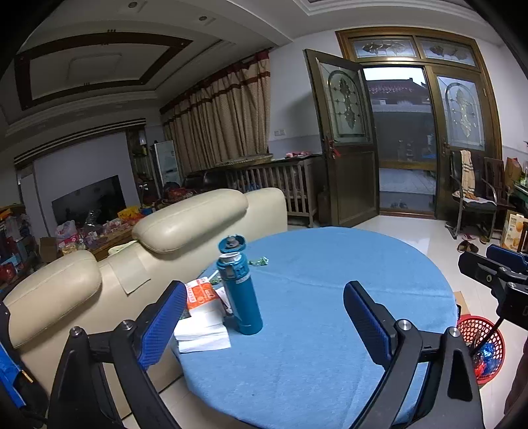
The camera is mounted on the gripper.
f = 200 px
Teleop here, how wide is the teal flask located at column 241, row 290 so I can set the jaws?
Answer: About 6.0 centimeters.
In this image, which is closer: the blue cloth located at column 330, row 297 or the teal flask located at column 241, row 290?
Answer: The teal flask, I think.
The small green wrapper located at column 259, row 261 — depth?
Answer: Its depth is about 75.2 centimeters.
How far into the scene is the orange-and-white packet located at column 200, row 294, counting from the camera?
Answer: 50.4 centimeters or so.
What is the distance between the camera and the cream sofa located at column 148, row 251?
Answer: Roughly 61.1 centimeters from the viewpoint.
